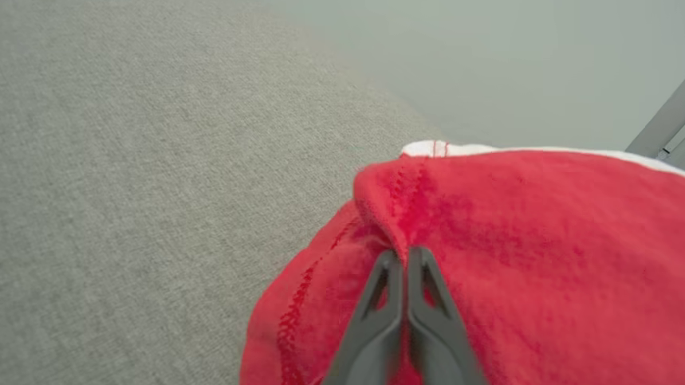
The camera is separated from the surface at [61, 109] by 22.0 centimetres.
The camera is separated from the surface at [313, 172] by 23.4 centimetres.
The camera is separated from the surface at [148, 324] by 14.3 centimetres.
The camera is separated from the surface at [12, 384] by 12.2 centimetres.
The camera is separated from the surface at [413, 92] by 72.7 centimetres.
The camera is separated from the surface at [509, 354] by 8.2 centimetres.
